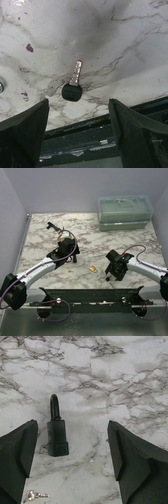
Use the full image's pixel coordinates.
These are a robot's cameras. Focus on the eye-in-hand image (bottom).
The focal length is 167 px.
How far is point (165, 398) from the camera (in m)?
0.342
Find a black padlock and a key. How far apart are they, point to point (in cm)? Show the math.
Black padlock: at (57, 436), depth ≈ 21.9 cm
Key: at (37, 495), depth ≈ 25.7 cm
Difference across the image ≈ 10.6 cm
Depth difference = 25.7 − 21.9 = 3.8 cm
Straight-line distance = √(difference across the image² + depth difference²) = √(10.6² + 3.8²) = 11.3 cm
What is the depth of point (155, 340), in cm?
34.6
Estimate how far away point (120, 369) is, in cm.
31.7
